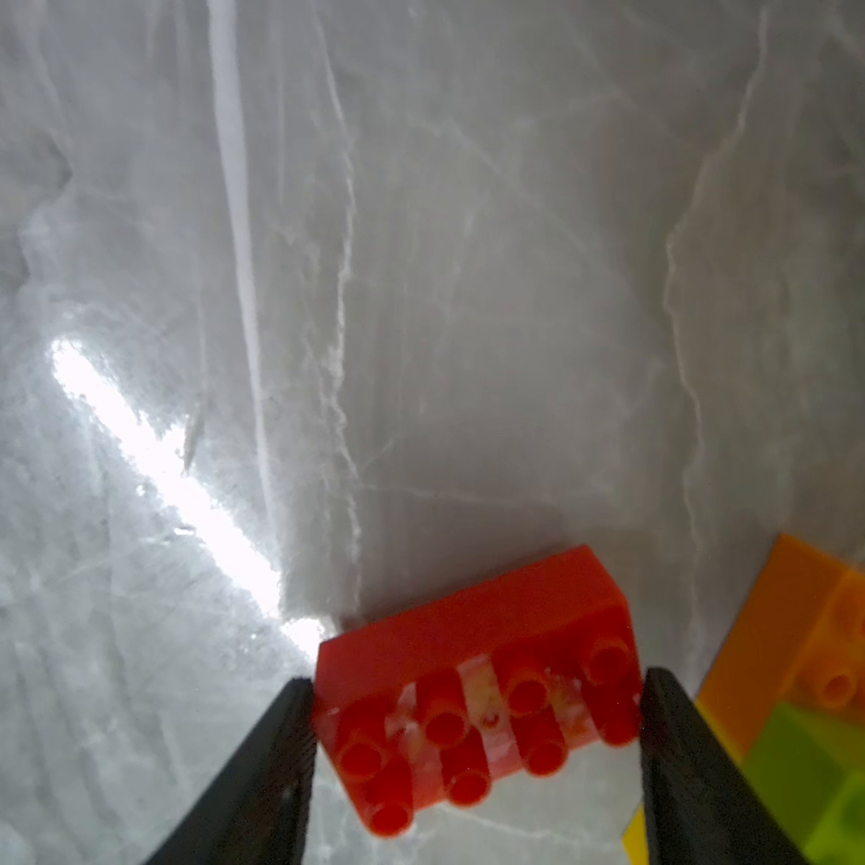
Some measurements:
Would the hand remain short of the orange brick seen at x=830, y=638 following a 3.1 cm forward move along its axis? No
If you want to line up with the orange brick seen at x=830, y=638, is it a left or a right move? Right.
